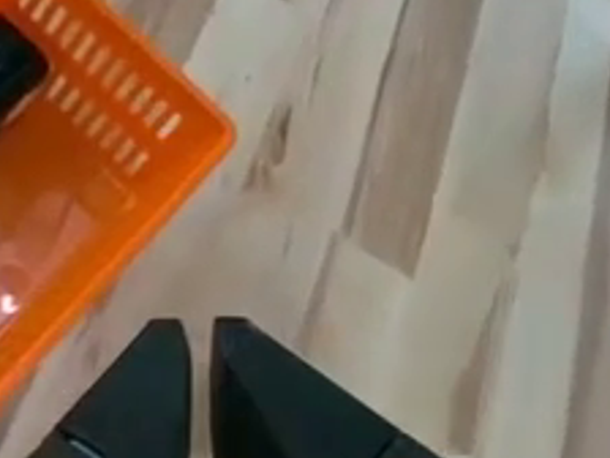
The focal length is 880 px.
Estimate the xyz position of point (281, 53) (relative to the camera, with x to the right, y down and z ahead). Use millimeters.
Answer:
(-12, -83, 422)

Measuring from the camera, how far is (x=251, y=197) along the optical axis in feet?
1.250

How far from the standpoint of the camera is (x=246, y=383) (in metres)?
0.086

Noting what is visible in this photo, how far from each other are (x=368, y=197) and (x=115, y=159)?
129 millimetres

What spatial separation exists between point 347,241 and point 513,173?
117mm

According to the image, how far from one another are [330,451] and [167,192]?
0.233 meters

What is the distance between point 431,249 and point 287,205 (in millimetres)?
75

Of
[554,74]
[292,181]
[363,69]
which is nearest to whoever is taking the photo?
[292,181]

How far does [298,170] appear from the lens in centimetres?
40.0

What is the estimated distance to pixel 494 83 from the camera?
0.492 m

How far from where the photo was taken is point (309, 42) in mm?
434

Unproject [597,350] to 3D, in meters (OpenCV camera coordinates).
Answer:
(0.135, 0.057, 0.453)

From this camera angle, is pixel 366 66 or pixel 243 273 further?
pixel 366 66

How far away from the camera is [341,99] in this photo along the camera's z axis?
43.0 cm

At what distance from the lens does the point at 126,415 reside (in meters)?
0.076

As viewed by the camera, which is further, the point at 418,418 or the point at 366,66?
the point at 366,66

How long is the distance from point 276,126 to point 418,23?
12.1 centimetres

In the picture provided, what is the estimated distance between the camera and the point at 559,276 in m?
0.459

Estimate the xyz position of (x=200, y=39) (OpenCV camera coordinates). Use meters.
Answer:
(-0.048, -0.086, 0.399)

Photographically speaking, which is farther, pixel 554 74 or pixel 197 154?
pixel 554 74

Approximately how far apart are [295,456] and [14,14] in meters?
0.280

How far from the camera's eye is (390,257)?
40.8cm

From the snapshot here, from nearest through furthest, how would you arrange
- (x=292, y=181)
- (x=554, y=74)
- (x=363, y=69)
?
(x=292, y=181) < (x=363, y=69) < (x=554, y=74)
